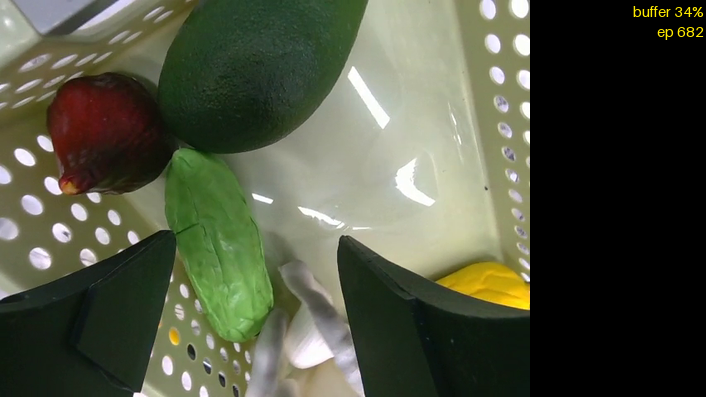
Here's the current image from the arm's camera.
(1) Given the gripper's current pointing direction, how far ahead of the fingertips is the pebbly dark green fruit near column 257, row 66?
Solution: 23 mm
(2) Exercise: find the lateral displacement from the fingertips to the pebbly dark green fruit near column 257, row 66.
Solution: right: 3 mm
